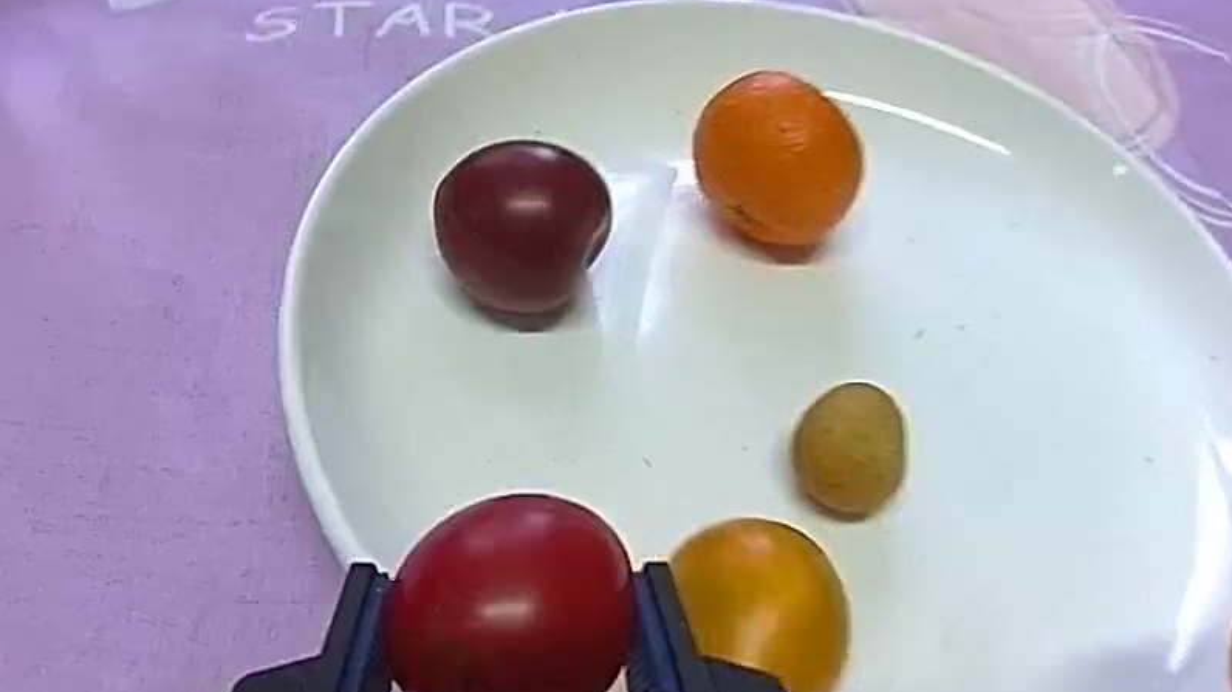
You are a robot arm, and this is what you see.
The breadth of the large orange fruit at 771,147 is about 4.4 cm.
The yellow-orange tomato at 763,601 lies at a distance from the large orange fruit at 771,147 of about 12.1 cm.
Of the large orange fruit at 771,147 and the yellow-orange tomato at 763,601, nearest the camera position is the yellow-orange tomato.
